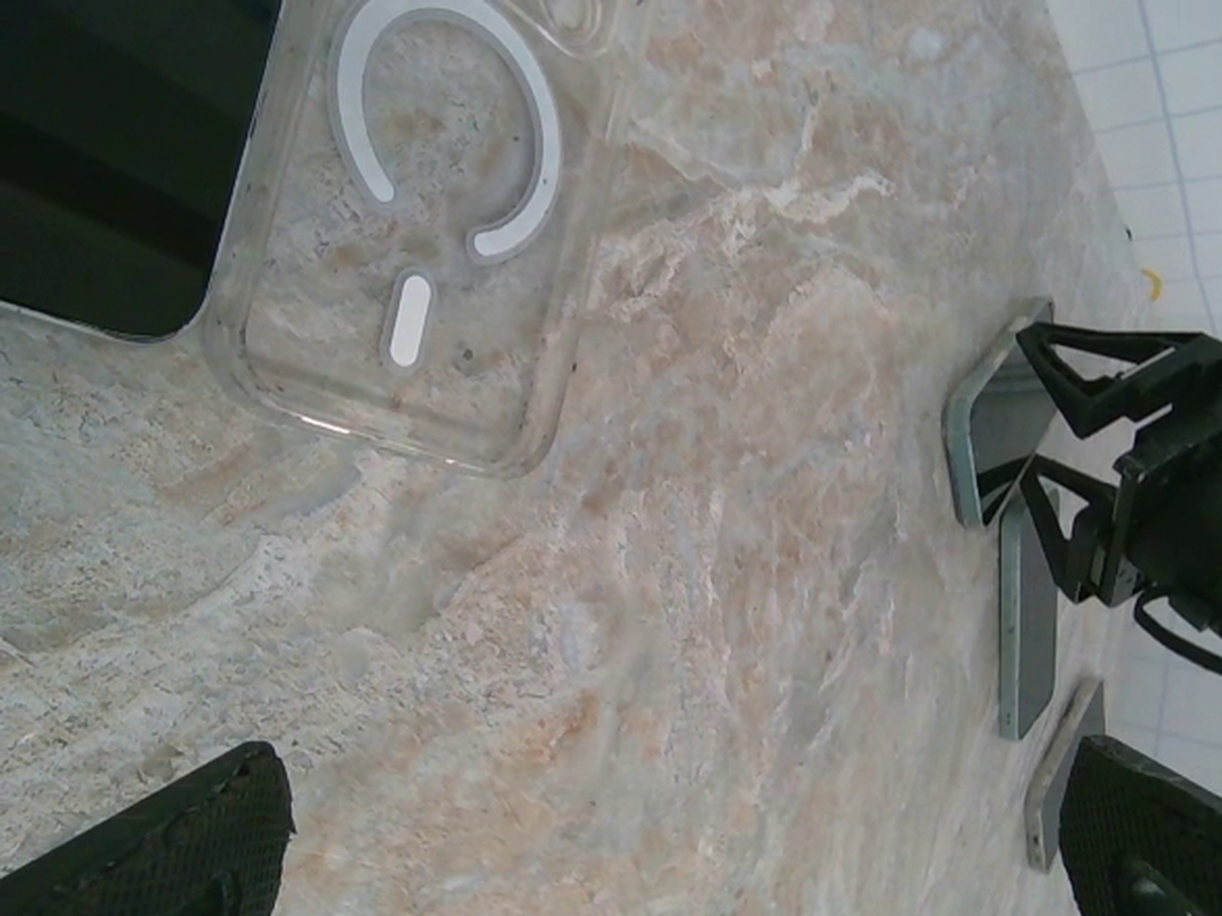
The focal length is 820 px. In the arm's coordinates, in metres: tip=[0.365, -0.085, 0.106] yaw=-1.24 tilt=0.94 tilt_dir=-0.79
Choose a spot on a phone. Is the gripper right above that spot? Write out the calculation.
Phone: at (128, 94)
Going straight down, the gripper lands at: (282, 638)
Gap right in the image ≈ -0.022 m
Gap up in the image ≈ 0.092 m
Image right, in the arm's axes = (cos(yaw), sin(yaw)) = (cos(-1.24), sin(-1.24)) = (0.325, -0.946)
Image up, in the arm's axes = (-sin(yaw), cos(yaw)) = (0.946, 0.325)
Move = gap right × image right + gap up × image up = -0.022 × (0.325, -0.946) + 0.092 × (0.946, 0.325) = (0.080, 0.051) m
New position = tip + move = (0.365, -0.085) + (0.080, 0.051) = (0.445, -0.034) m
Length of the move = √(0.080² + 0.051²) = 0.095 m
Lined up (within 0.02 m)? 0.095 ≥ 0.02, so no
